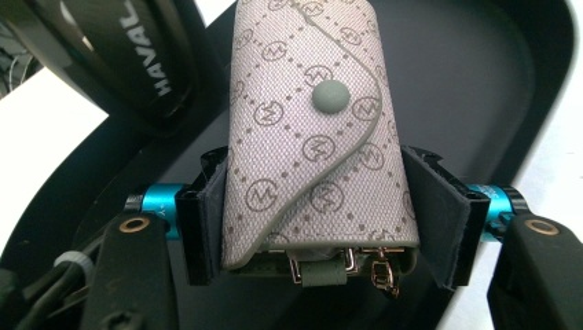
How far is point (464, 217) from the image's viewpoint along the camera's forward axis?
0.067 metres

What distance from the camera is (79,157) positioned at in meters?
0.125

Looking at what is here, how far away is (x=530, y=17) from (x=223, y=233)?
0.185 m

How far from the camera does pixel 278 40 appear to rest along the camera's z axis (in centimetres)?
8.8

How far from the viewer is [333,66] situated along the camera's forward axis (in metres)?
0.084

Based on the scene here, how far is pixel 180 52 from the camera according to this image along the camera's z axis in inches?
4.75

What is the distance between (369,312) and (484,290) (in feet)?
0.149

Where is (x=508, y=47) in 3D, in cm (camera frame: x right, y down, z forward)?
(11.6, -6.2, 15.7)

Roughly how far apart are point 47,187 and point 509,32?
0.235 metres

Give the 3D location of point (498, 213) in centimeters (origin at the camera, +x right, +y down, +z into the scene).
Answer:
(5.3, 1.3, 7.6)

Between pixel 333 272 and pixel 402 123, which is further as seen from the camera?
pixel 402 123

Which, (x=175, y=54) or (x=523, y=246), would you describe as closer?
(x=523, y=246)

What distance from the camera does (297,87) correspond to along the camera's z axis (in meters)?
0.081

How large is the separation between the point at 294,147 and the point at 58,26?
3.02 inches

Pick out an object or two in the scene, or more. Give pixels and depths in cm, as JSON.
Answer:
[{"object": "dark Haval key fob", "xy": [134, 52], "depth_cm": 10.5}, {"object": "key pouch", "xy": [312, 129], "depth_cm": 7.7}]

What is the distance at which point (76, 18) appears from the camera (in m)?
0.086

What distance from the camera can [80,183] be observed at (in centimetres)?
13.0

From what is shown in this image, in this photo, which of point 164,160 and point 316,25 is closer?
point 316,25
